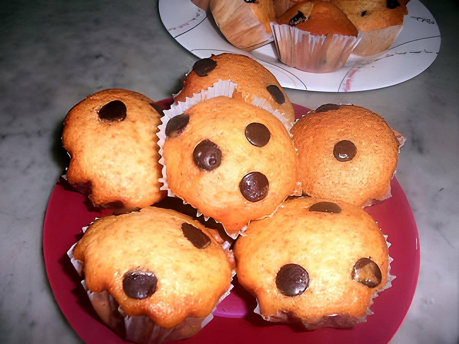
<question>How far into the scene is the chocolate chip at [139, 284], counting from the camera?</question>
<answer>I'd estimate 9.2 in.</answer>
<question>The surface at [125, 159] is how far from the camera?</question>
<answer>Somewhere near 10.8 in.</answer>
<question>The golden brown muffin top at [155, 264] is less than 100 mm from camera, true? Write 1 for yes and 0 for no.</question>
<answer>0</answer>
